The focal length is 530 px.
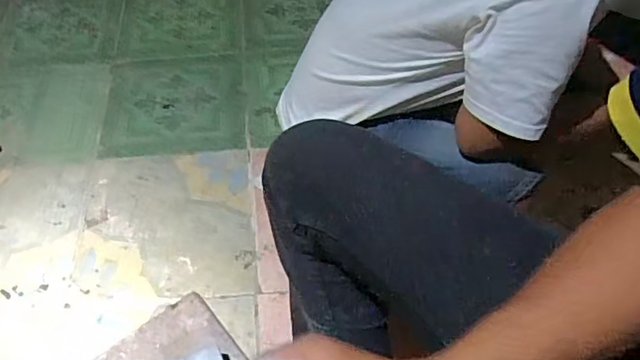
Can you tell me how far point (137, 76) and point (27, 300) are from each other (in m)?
0.675

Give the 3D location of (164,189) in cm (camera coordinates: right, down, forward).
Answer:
(-37.8, 2.3, 124.8)

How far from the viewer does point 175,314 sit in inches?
25.16

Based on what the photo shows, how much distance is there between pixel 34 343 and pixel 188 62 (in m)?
0.853

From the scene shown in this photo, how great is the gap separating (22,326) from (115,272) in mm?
206

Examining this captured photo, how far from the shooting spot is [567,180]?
818 millimetres

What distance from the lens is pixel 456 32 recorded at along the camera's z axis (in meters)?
0.774

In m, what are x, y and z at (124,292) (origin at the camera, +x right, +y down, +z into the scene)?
(-0.410, 0.233, 1.081)

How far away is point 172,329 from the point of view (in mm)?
629

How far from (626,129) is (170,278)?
93.2cm

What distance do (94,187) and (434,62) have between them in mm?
842

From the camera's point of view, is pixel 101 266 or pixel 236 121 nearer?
pixel 101 266

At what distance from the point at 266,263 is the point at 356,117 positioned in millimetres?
392

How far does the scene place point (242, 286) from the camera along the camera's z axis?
111.2 centimetres

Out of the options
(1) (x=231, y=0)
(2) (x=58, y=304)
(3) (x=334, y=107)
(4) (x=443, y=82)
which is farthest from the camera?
(1) (x=231, y=0)

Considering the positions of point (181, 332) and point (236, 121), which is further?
point (236, 121)

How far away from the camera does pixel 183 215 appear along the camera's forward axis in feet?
3.979

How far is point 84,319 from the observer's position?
1.047 meters

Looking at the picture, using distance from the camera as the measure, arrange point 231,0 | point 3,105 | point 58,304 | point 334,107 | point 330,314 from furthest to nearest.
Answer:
1. point 231,0
2. point 3,105
3. point 58,304
4. point 334,107
5. point 330,314

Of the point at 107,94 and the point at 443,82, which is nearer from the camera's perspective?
the point at 443,82

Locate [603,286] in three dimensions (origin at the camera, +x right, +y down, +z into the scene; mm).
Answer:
(179, 67, 369)

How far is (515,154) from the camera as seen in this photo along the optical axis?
82.1cm

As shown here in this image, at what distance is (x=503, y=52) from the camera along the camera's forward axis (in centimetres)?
71.2
